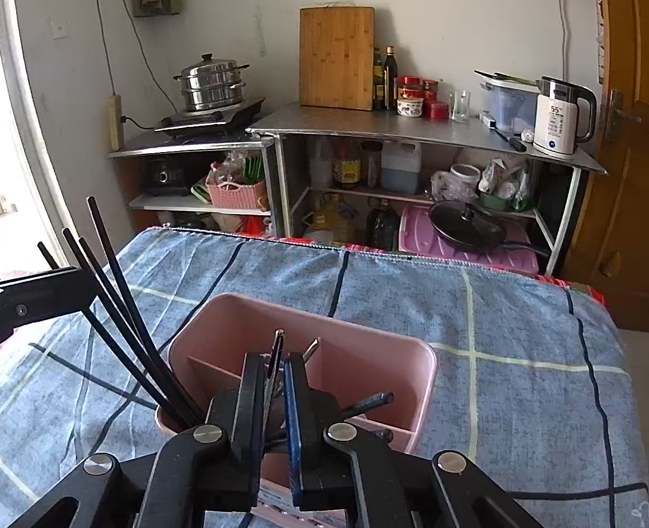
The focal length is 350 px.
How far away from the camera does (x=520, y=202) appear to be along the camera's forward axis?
50.47 inches

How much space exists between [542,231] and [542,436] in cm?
116.1

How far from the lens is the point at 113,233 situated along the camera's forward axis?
52.46 inches

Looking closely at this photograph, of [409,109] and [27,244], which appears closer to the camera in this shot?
[409,109]

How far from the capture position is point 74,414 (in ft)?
0.905

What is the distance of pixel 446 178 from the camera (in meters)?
1.343

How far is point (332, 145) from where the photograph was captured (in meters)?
1.392

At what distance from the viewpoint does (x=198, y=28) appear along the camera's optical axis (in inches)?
51.07

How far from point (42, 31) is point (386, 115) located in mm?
1334

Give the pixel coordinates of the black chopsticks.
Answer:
[112, 291]

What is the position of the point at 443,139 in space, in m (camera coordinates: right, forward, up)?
(0.373, 0.992, 0.377)

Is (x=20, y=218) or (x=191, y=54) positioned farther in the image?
(x=20, y=218)

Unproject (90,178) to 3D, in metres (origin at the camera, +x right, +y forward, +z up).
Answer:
(-0.916, 1.154, 0.354)

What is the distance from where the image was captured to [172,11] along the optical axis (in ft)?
4.004

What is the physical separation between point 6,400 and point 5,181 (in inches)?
142.13

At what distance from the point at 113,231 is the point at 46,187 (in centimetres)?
38.5

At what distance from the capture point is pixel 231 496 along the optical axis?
0.202 feet

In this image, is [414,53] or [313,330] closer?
[313,330]
